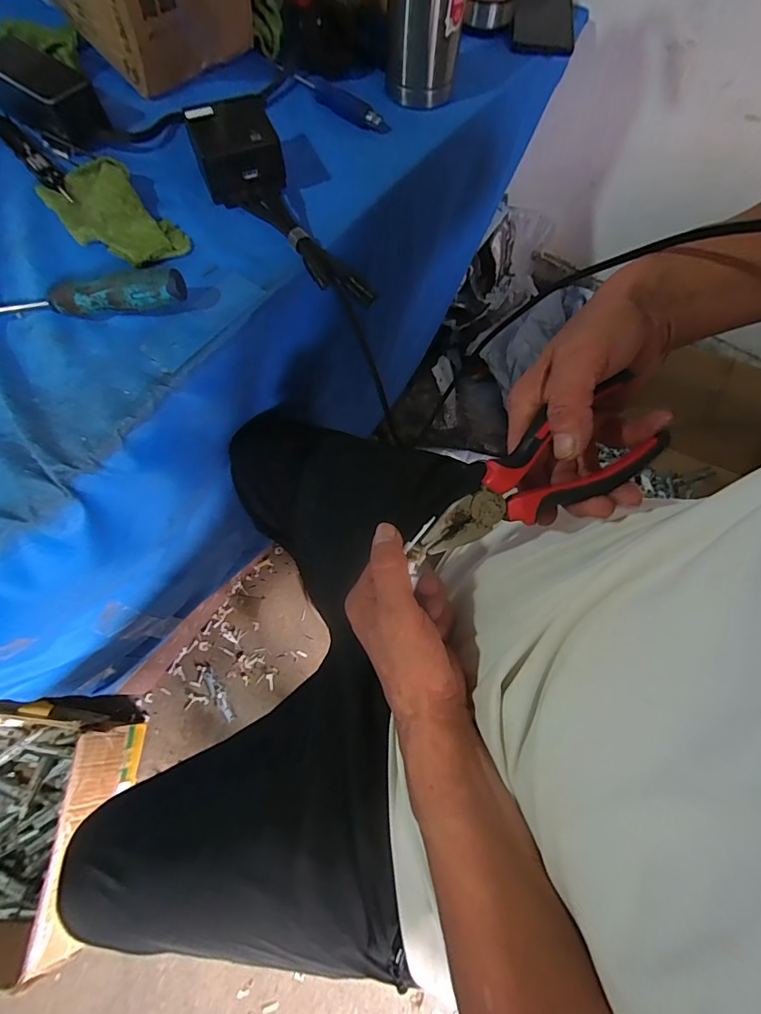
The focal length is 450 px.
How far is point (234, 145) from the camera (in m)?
0.406
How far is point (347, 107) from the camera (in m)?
0.488
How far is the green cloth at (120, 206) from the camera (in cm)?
41.9
